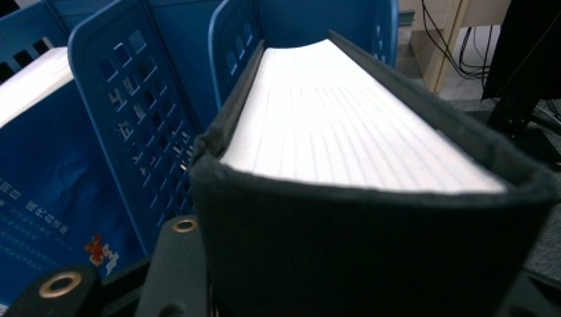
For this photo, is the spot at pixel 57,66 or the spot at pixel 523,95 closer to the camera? the spot at pixel 57,66
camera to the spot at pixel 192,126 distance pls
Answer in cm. 27.8cm
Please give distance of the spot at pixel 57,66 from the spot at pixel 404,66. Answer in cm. 165.5cm
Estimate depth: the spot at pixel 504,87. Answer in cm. 103.2cm
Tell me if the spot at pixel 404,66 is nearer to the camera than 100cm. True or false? false
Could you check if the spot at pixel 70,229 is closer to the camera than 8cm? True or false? false
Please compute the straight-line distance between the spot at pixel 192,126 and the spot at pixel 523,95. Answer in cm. 118.1cm
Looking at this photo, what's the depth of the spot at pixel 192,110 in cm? 27.1cm
